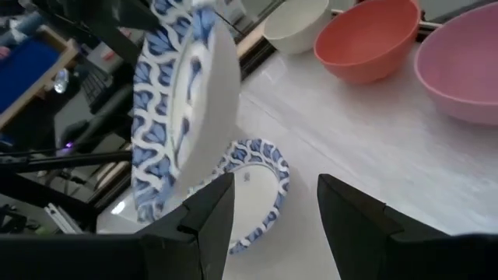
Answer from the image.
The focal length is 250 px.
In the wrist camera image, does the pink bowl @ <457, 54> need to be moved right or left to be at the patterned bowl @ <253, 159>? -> left
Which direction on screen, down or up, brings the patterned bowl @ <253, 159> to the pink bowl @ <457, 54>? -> up
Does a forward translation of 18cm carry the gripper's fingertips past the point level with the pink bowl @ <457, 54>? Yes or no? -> no
